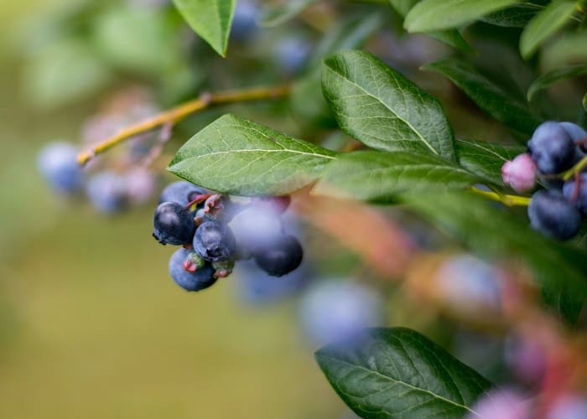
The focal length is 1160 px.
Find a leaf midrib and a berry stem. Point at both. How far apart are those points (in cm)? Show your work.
Leaf midrib: pixel (258, 150), depth ≈ 32.7 cm
Berry stem: pixel (183, 113), depth ≈ 42.7 cm
Gap across the image ≈ 3.6 cm
Depth gap = 42.7 - 32.7 = 10.0 cm
Straight-line distance = √(gap across the image² + depth gap²) = √(3.6² + 10.0²) = 10.6 cm
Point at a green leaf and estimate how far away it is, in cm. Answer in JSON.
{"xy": [248, 158], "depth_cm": 32.5}
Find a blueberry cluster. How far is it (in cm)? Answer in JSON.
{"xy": [218, 238], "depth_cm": 33.2}
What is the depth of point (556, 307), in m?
0.320
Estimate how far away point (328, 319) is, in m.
0.466
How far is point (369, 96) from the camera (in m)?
0.338
